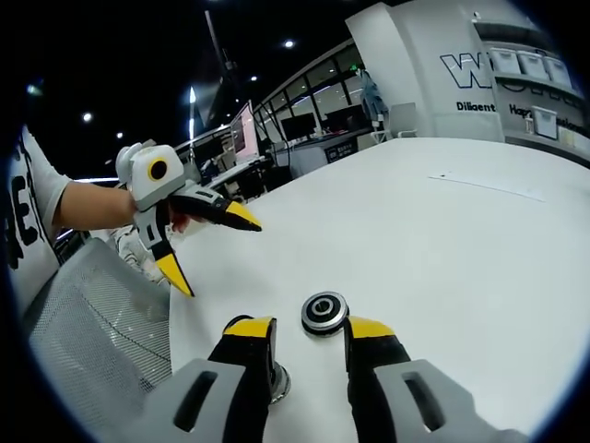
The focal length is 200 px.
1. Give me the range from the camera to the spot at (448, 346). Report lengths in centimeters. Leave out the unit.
9.9
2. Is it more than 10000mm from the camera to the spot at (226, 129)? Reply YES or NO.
NO
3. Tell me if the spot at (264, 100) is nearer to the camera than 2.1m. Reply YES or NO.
NO
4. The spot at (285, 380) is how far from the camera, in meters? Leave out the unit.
0.119
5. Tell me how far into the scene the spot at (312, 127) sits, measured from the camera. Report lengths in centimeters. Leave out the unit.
239.2
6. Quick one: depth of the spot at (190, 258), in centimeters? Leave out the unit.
40.1
